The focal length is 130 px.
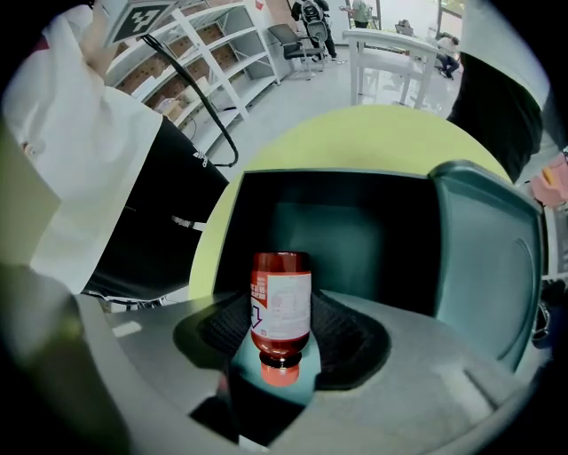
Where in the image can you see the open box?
[355, 231]

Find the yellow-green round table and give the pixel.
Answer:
(382, 133)

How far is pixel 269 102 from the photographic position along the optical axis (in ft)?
4.845

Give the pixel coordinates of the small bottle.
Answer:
(280, 313)

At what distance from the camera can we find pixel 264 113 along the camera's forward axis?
1438mm

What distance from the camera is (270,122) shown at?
1364 mm
